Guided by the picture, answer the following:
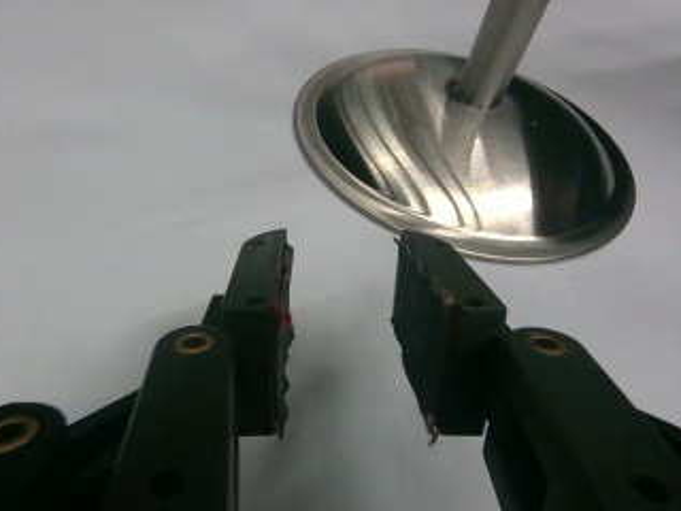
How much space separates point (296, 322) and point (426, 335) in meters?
0.059

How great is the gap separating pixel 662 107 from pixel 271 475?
0.902ft

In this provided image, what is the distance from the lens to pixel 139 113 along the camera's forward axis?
18.6cm

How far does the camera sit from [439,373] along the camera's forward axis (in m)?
0.077

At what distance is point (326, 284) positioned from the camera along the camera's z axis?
0.145 meters

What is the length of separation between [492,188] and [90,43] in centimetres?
20.0

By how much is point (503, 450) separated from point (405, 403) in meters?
0.058

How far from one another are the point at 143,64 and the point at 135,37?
2.8cm

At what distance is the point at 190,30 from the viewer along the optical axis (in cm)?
23.8

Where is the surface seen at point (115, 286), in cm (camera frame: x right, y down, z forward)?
(-6.6, 0.9, 13.1)

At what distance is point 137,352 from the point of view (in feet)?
0.392

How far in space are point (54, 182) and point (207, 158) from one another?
55 mm

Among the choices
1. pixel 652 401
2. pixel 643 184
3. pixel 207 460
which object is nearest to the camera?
pixel 207 460

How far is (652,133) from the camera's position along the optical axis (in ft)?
0.788

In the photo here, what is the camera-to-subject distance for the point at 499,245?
0.165 m

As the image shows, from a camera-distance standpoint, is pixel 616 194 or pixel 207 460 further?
pixel 616 194

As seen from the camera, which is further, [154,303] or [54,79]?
[54,79]

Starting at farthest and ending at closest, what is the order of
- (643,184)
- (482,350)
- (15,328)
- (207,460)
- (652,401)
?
(643,184)
(652,401)
(15,328)
(482,350)
(207,460)

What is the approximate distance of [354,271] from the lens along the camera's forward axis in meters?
0.151

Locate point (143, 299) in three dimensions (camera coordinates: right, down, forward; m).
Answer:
(-0.057, 0.013, 0.130)

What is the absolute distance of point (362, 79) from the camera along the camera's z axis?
215 millimetres

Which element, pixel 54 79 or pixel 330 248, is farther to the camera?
pixel 54 79

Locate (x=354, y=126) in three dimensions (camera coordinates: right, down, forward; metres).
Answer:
(0.005, -0.053, 0.191)
